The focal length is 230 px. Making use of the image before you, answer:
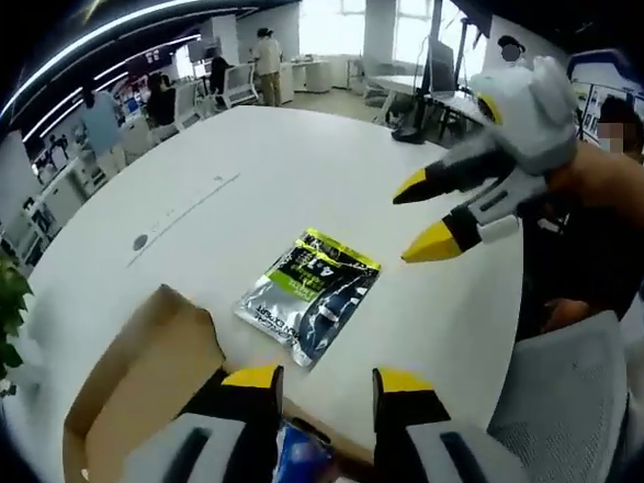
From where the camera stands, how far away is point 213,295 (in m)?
0.268

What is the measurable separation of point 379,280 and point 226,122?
821mm

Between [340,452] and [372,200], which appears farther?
[372,200]

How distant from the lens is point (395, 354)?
216mm

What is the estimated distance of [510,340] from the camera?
208 millimetres

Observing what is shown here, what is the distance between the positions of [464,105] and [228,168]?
84.3 cm

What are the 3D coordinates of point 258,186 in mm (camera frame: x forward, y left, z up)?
(424, 122, 107)

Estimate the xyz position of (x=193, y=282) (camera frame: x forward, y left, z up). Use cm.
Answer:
(28.2, 17.8, -5.4)

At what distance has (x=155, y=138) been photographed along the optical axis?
5.935 ft

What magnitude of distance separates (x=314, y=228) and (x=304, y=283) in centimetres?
9.4

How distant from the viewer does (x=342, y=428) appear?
0.544 feet

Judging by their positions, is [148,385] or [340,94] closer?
[148,385]

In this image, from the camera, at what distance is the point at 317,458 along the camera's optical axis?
0.115m

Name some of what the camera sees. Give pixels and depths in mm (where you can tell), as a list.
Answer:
- open cardboard shoe box (143,381)
- white table (241,182): 437 mm

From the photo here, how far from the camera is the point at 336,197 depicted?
39.2 cm

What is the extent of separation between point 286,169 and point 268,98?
10.285 feet

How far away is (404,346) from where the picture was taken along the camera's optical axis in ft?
0.726

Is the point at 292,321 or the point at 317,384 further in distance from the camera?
the point at 292,321
